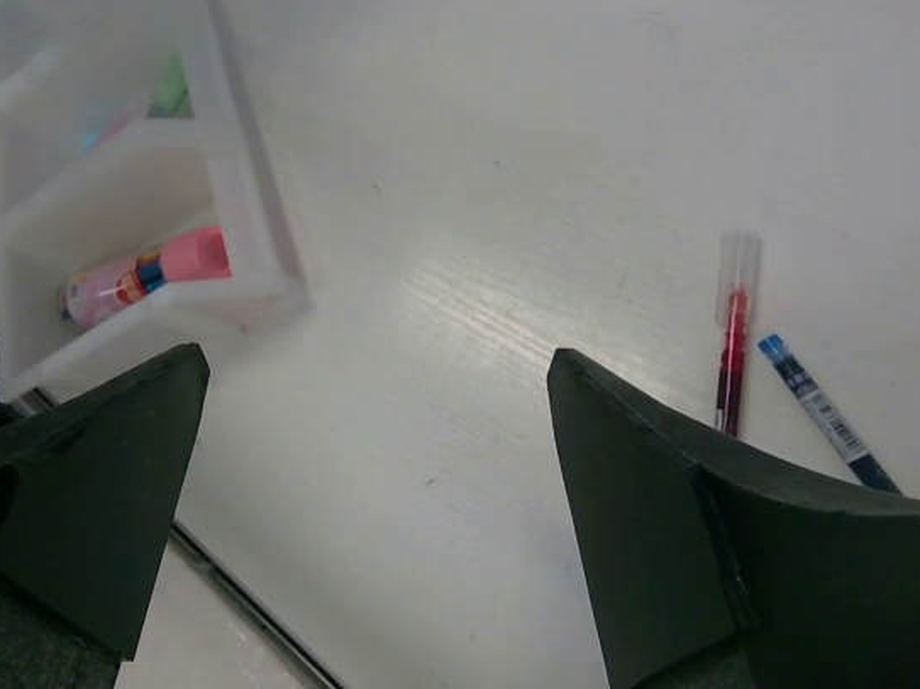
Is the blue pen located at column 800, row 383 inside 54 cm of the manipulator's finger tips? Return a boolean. true
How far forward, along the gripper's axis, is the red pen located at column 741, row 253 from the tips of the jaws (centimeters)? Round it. 13 cm in the pointing direction.
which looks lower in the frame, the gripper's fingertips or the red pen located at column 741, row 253 In the frame, the gripper's fingertips appear lower than the red pen located at column 741, row 253.
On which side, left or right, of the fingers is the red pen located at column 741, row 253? Right for the red pen located at column 741, row 253.
